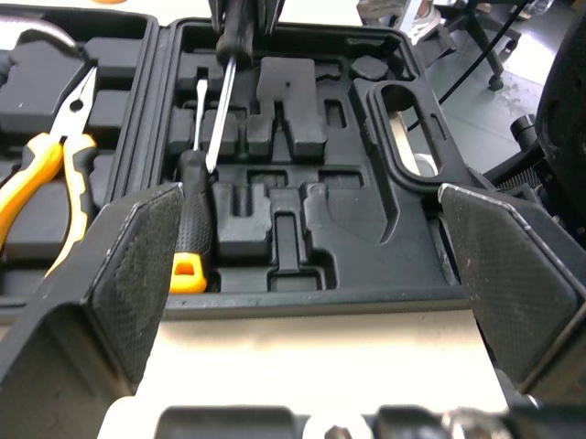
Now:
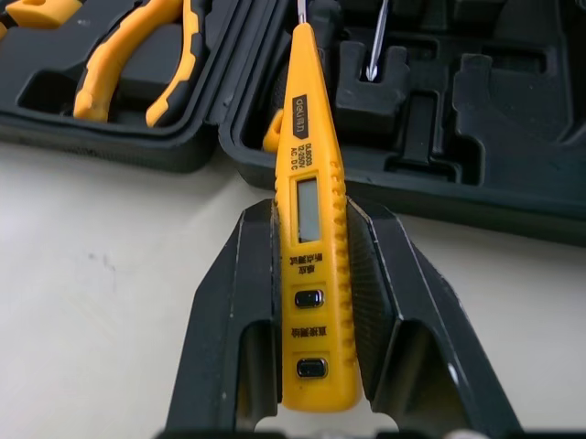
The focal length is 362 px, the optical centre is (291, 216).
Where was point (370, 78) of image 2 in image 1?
[243, 212]
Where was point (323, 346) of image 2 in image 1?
out of view
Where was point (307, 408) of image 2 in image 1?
out of view
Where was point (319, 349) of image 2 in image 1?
out of view
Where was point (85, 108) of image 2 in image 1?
out of view
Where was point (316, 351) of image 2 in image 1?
out of view
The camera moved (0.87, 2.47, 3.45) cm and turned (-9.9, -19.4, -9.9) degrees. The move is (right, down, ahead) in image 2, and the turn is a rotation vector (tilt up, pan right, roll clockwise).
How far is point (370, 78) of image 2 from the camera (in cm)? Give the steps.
Same point in image 1: (243, 212)
Lens distortion: small
With the camera's turn undone = (243, 212) rotated by (9.9, 19.4, 9.9) degrees = (374, 150)
Shift in y = 150 − 78 = 72 px
Pixels from centre = 150 − 216 = -66 px
Depth = (focal length × move down − pixels from centre × move ahead) ÷ shift = (362 × 2.47 − (-66) × 3.45) ÷ 72 = (894.14 − (-227.7)) ÷ 72 = 1121.84 ÷ 72 = 15.6 cm
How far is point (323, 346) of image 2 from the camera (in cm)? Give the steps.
Same point in image 1: out of view, so can't triangulate
Estimated depth ≈ 7.6 cm
